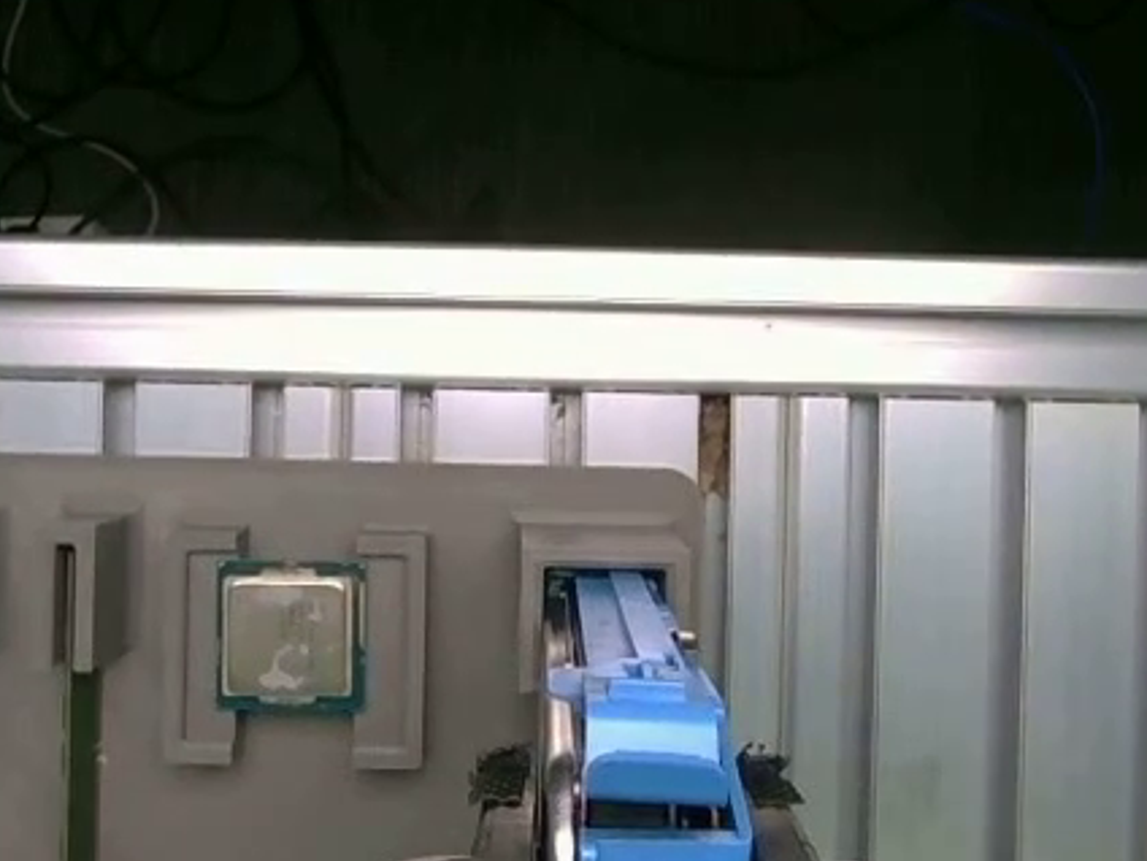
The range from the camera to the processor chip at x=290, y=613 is 265 millimeters.
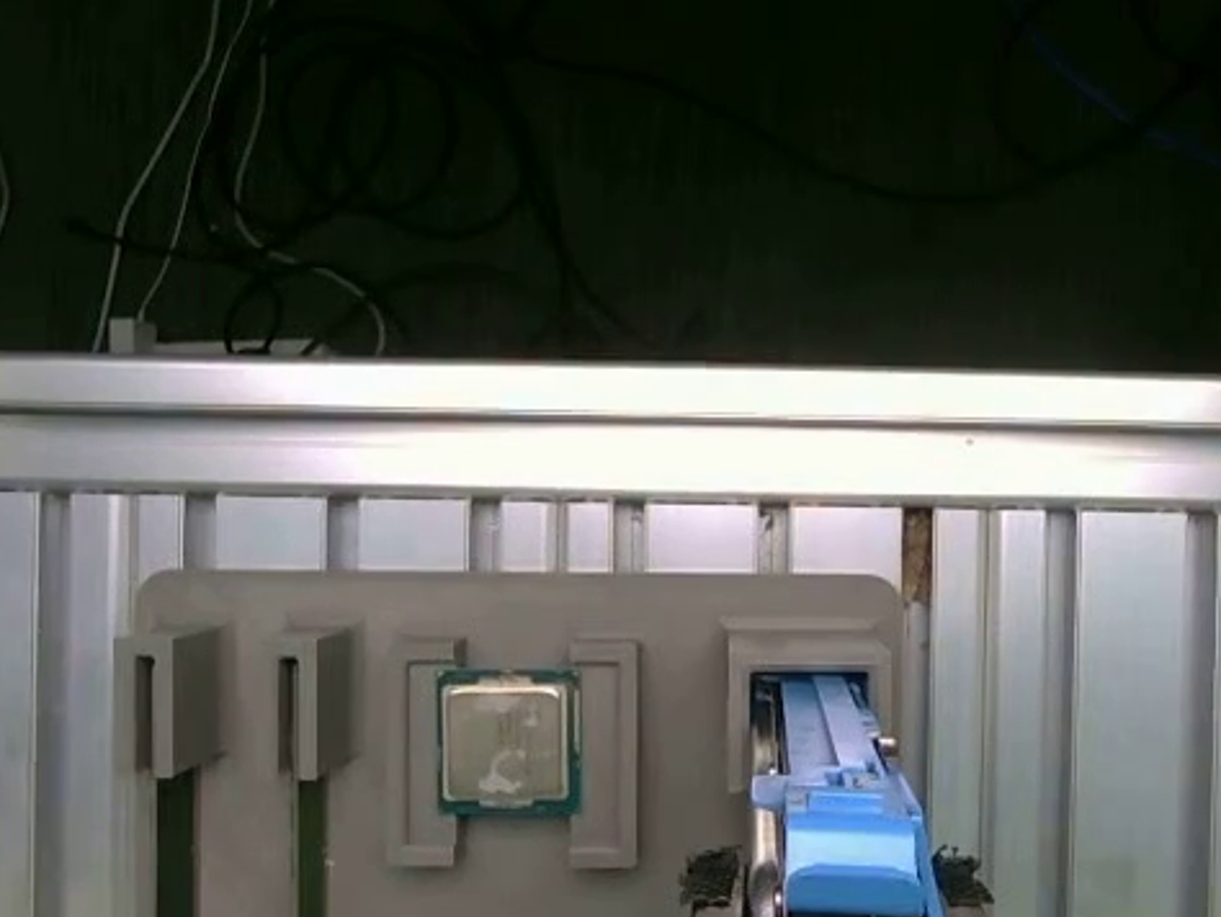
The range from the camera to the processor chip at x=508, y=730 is 261 millimeters.
